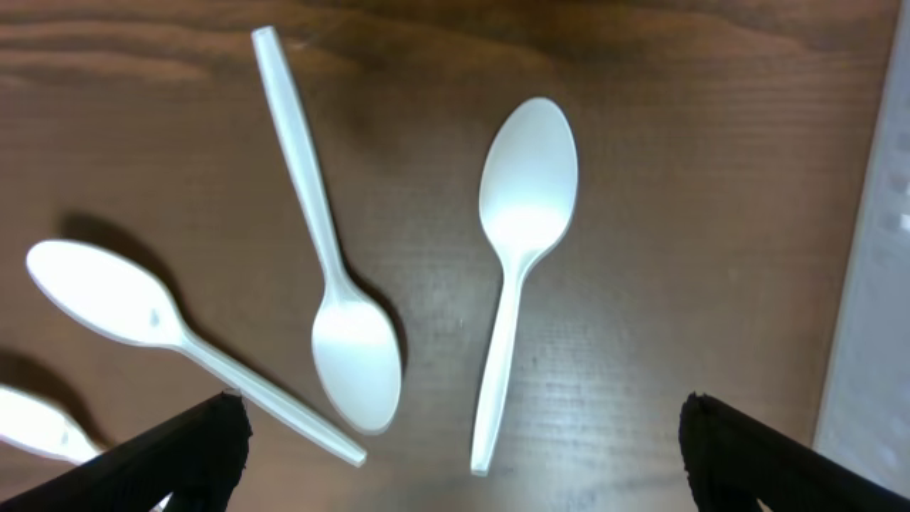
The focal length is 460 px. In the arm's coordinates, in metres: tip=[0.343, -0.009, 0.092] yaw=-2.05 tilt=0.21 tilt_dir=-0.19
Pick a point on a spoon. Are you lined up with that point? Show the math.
Spoon: pixel (529, 182)
Going straight down, the gripper lands at: (471, 274)
Gap right in the picture ~ 0.022 m
Gap up in the picture ~ 0.040 m
Picture right, in the arm's axes = (cos(yaw), sin(yaw)) = (cos(-2.05), sin(-2.05)) = (-0.461, -0.887)
Picture up, in the arm's axes = (-sin(yaw), cos(yaw)) = (0.887, -0.461)
Move = gap right * picture right + gap up * picture up = 0.022 * (-0.461, -0.887) + 0.040 * (0.887, -0.461) = (0.025, -0.038) m
Target = tip + move = (0.343, -0.009) + (0.025, -0.038) = (0.368, -0.047) m
Distance to move = sqrt(0.025**2 + (-0.038)**2) = 0.045 m
Lined up (within 0.02 m)? 0.045 >= 0.02, so no
